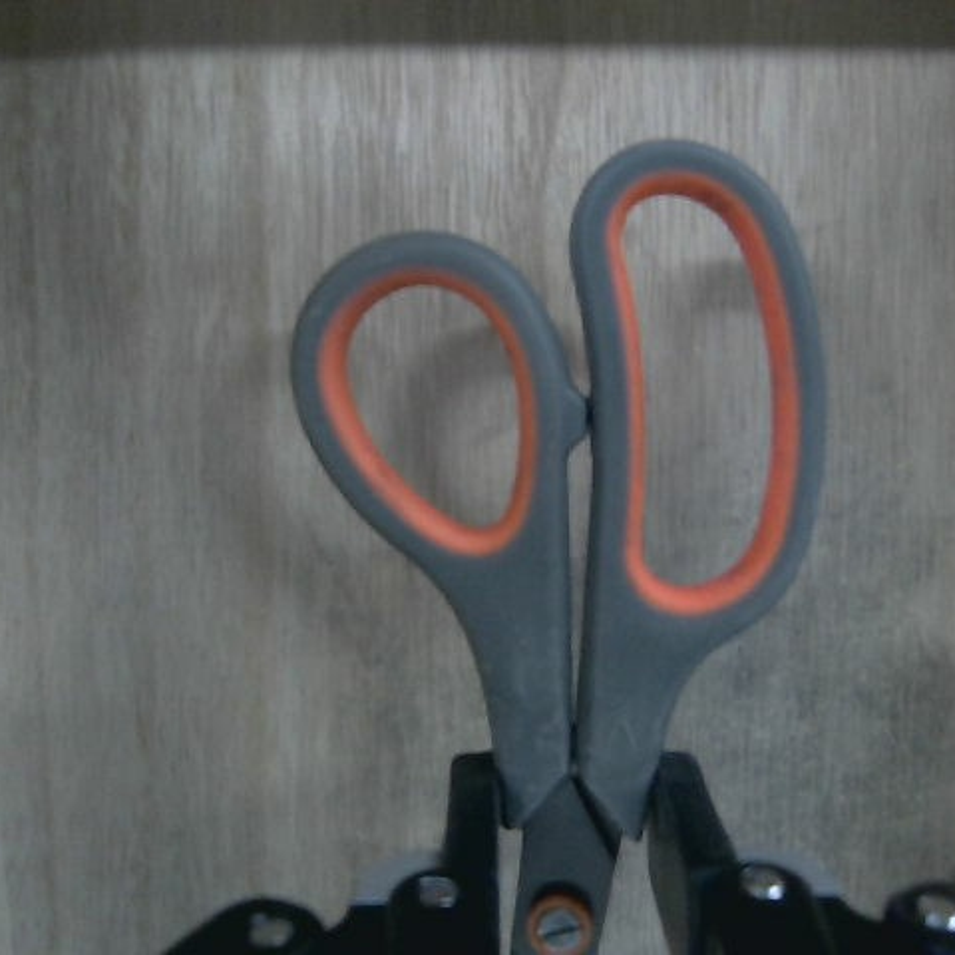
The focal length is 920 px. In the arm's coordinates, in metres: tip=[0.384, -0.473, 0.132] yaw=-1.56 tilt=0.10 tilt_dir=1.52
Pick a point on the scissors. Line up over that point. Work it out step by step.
Scissors: pixel (575, 755)
Where the gripper would land: (572, 813)
Gap right in the image ≈ 0.001 m
Gap up in the image ≈ 0.019 m
Image right, in the arm's axes = (cos(yaw), sin(yaw)) = (cos(-1.56), sin(-1.56)) = (0.011, -1.000)
Image up, in the arm's axes = (-sin(yaw), cos(yaw)) = (1.000, 0.011)
Move = gap right * image right + gap up * image up = 0.001 * (0.011, -1.000) + 0.019 * (1.000, 0.011) = (0.019, -0.001) m
New position = tip + move = (0.384, -0.473) + (0.019, -0.001) = (0.403, -0.474) m
Length of the move = sqrt(0.019^2 + (-0.001)^2) = 0.019 m
Already lined up (within 0.02 m)? 0.019 < 0.02, so yes
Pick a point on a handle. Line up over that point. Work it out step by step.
Handle: pixel (651, 627)
Where the gripper would land: (572, 813)
Gap right in the image ≈ 0.012 m
Gap up in the image ≈ 0.039 m
Image right, in the arm's axes = (cos(yaw), sin(yaw)) = (cos(-1.56), sin(-1.56)) = (0.011, -1.000)
Image up, in the arm's axes = (-sin(yaw), cos(yaw)) = (1.000, 0.011)
Move = gap right * image right + gap up * image up = 0.012 * (0.011, -1.000) + 0.039 * (1.000, 0.011) = (0.039, -0.012) m
New position = tip + move = (0.384, -0.473) + (0.039, -0.012) = (0.423, -0.485) m
Length of the move = sqrt(0.039^2 + (-0.012)^2) = 0.041 m
Already lined up (within 0.02 m)? 0.041 >= 0.02, so no
